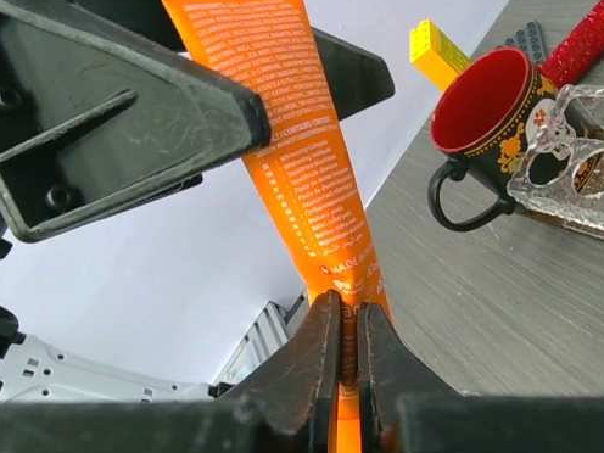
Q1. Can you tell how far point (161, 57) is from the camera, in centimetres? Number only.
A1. 12.7

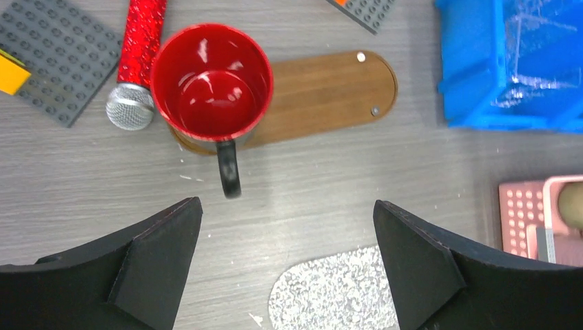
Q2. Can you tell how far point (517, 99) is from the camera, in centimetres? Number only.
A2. 45.5

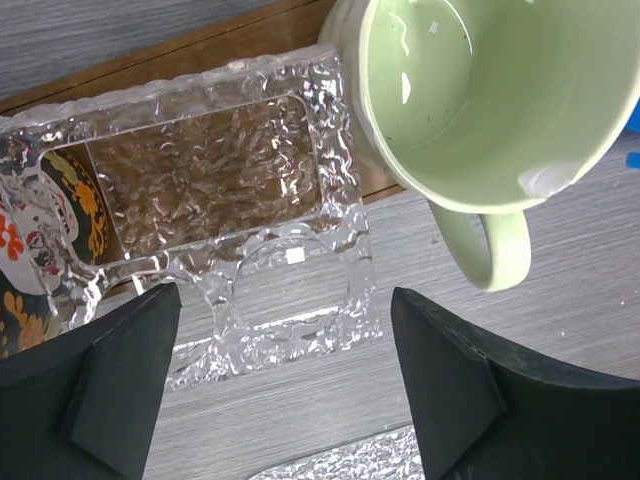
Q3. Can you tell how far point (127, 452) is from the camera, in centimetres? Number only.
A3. 10.0

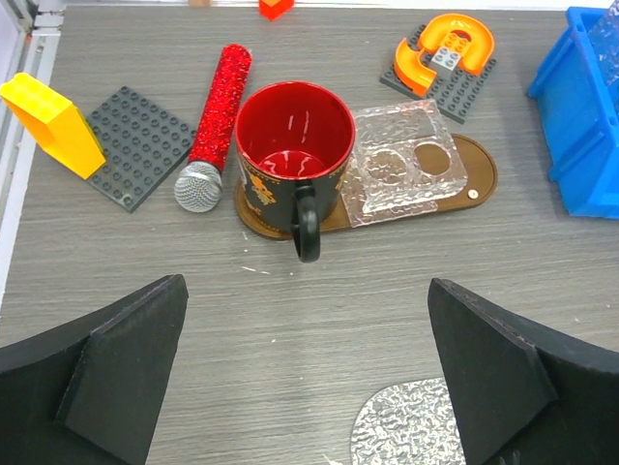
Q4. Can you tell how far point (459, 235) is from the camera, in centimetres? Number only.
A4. 48.3

